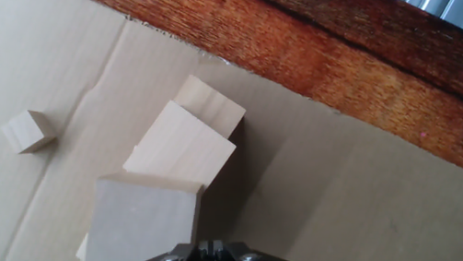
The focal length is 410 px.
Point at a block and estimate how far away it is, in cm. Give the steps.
Pixel: (214, 109)
Opposite edges: (182, 88), (237, 124)
Size in pixels = √((237 - 182)² + (124 - 88)²) = 66 px
Physical size ≈ 5.7 cm
Distance from the camera = focal length · physical size / size in pixels = 410 · 5.7 / 66 = 35.4 cm
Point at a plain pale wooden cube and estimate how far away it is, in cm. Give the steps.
Pixel: (28, 131)
Opposite edges: (10, 142), (47, 120)
Size in pixels = √((47 - 10)² + (142 - 120)²) = 43 px
Physical size ≈ 3.9 cm
Distance from the camera = focal length · physical size / size in pixels = 410 · 3.9 / 43 = 37.2 cm
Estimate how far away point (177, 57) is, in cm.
42.2
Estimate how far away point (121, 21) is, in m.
0.423
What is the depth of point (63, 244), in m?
0.418
